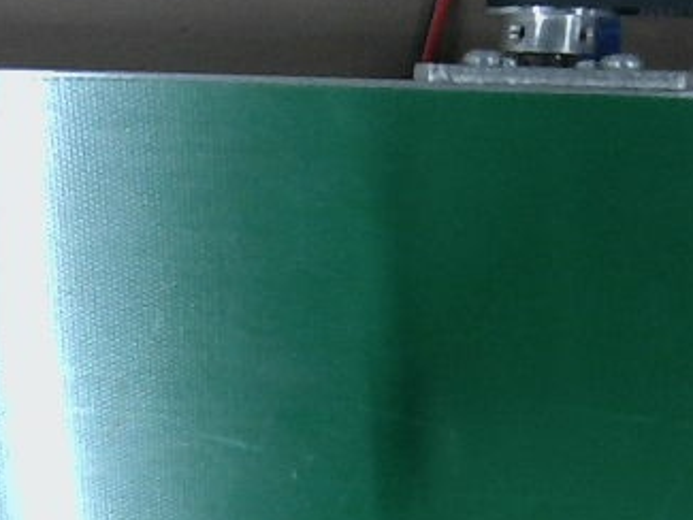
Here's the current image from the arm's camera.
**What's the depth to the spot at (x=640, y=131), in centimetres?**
It's roughly 17.1 centimetres from the lens.

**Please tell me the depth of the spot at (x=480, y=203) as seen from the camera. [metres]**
Close to 0.178 metres.

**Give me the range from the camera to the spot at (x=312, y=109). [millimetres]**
178 millimetres from the camera.

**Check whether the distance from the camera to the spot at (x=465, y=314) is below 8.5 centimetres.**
no

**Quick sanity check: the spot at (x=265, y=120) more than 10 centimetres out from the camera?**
yes

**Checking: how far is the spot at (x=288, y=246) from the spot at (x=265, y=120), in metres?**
Around 0.023 metres, point to point.

